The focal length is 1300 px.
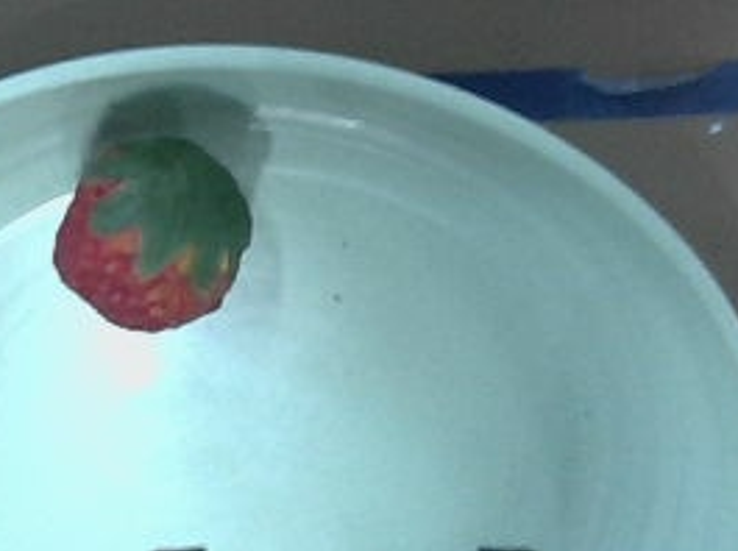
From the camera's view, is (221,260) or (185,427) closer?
(221,260)

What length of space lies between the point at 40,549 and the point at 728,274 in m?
0.142

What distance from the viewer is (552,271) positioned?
0.223 m

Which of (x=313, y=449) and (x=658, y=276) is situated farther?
(x=313, y=449)

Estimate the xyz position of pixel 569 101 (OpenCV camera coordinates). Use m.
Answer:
(0.033, -0.029, 0.221)

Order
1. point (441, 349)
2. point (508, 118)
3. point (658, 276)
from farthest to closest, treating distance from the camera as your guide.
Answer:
point (441, 349) > point (658, 276) > point (508, 118)

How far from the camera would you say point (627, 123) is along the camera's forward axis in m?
0.224

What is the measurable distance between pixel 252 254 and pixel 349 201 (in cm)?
2.0

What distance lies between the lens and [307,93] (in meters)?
0.198

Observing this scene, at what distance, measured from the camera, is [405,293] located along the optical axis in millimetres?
231

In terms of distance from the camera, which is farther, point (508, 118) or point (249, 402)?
point (249, 402)

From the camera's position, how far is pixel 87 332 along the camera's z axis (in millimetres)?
232

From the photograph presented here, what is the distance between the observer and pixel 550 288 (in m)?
0.226

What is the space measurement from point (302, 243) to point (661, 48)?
0.067 metres

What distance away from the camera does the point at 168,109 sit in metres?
0.202

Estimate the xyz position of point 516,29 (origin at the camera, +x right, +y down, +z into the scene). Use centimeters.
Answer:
(2.4, -4.0, 21.4)

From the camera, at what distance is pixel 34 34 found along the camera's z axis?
0.692 ft

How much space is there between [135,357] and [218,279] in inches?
1.59

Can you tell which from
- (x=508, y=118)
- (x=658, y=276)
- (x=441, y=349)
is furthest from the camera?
(x=441, y=349)

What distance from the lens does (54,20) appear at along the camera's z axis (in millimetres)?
210

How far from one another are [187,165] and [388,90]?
1.30 inches

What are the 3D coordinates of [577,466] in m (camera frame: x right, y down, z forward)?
(0.039, 0.036, 0.249)
